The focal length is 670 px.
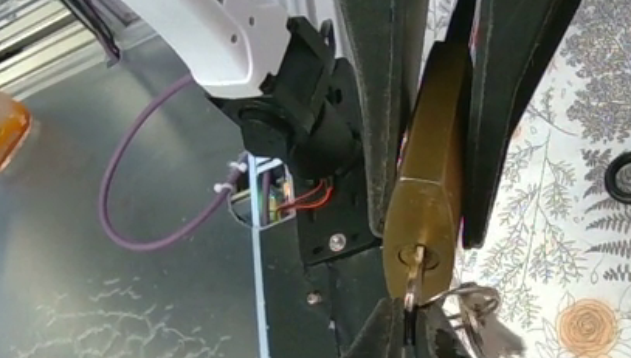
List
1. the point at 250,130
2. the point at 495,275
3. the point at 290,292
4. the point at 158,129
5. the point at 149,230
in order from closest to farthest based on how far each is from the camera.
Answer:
the point at 495,275
the point at 250,130
the point at 290,292
the point at 149,230
the point at 158,129

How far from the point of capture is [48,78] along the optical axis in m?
0.874

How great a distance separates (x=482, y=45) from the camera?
0.137 metres

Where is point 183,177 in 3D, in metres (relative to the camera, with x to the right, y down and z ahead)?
(-0.124, 0.000, 0.677)

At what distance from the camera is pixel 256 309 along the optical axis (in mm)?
560

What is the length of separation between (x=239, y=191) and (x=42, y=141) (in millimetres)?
304

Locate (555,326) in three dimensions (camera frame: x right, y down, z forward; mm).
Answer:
(164, 100, 434)

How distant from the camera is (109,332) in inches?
24.73

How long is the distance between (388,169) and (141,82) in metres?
0.663

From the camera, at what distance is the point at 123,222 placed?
68.7cm

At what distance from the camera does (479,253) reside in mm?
488

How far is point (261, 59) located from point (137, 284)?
283mm

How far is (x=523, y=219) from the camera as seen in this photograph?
483mm

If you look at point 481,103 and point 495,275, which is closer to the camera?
point 481,103

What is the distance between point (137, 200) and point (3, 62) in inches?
14.71

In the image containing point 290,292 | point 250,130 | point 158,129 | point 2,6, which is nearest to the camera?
point 250,130

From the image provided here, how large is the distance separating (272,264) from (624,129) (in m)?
0.303

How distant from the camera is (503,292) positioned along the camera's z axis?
465mm

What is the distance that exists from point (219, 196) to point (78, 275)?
0.555 ft

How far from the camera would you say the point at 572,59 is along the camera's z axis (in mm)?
526

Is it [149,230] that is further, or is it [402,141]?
[149,230]

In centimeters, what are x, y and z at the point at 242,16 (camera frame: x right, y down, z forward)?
(-4.4, -10.2, 44.2)

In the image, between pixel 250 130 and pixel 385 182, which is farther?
pixel 250 130
